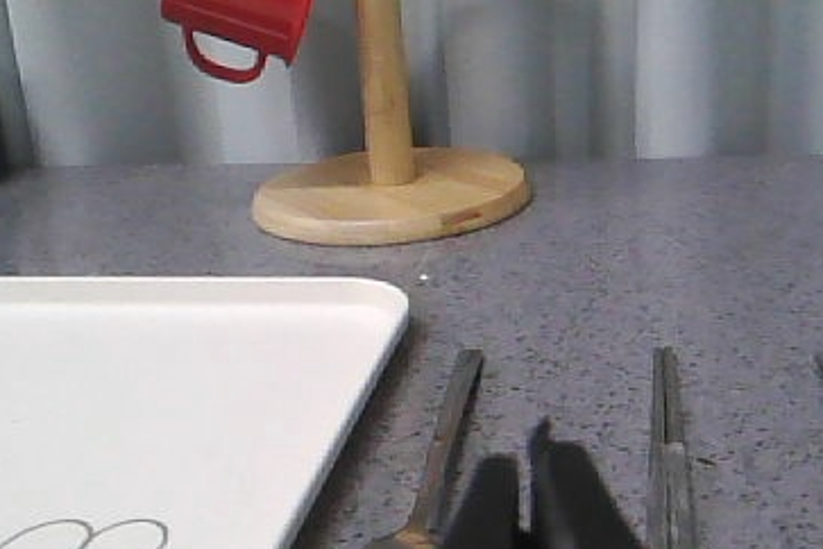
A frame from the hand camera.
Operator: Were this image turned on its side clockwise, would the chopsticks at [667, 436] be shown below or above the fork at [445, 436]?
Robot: below
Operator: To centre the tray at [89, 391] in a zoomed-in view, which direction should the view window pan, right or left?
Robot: left
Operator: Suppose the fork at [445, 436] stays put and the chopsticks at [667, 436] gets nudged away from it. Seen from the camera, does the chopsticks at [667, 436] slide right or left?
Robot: right
